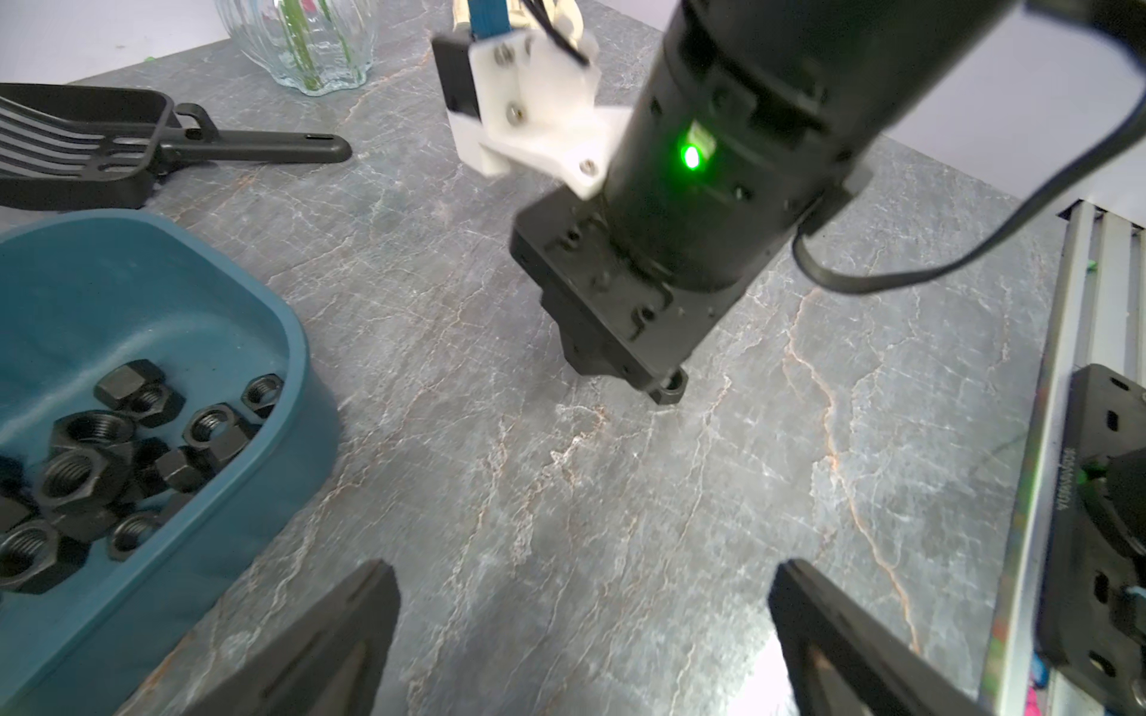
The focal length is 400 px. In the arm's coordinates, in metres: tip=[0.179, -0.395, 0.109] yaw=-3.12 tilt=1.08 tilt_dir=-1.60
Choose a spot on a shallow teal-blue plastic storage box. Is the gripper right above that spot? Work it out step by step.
Shallow teal-blue plastic storage box: pixel (117, 289)
Spot straight below the gripper: (558, 612)
Error right in the picture ~ -0.225 m
Error up in the picture ~ 0.126 m
Picture right, in the arm's axes = (cos(yaw), sin(yaw)) = (cos(-3.12), sin(-3.12)) = (-1.000, -0.022)
Picture up, in the arm's axes = (-sin(yaw), cos(yaw)) = (0.022, -1.000)
Move = error right * picture right + error up * picture up = -0.225 * (-1.000, -0.022) + 0.126 * (0.022, -1.000) = (0.228, -0.121) m
Target = tip + move = (0.179, -0.395) + (0.228, -0.121) = (0.407, -0.516) m
Distance to move = sqrt(0.228**2 + (-0.121)**2) = 0.258 m
Lined up (within 0.02 m)? 0.258 >= 0.02, so no
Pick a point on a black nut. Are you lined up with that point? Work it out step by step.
Black nut: pixel (260, 394)
Spot straight below the gripper: (558, 612)
Error right in the picture ~ -0.154 m
Error up in the picture ~ 0.087 m
Picture right, in the arm's axes = (cos(yaw), sin(yaw)) = (cos(-3.12), sin(-3.12)) = (-1.000, -0.022)
Picture up, in the arm's axes = (-sin(yaw), cos(yaw)) = (0.022, -1.000)
Move = error right * picture right + error up * picture up = -0.154 * (-1.000, -0.022) + 0.087 * (0.022, -1.000) = (0.156, -0.084) m
Target = tip + move = (0.179, -0.395) + (0.156, -0.084) = (0.335, -0.479) m
Distance to move = sqrt(0.156**2 + (-0.084)**2) = 0.177 m
Lined up (within 0.02 m)? 0.177 >= 0.02, so no
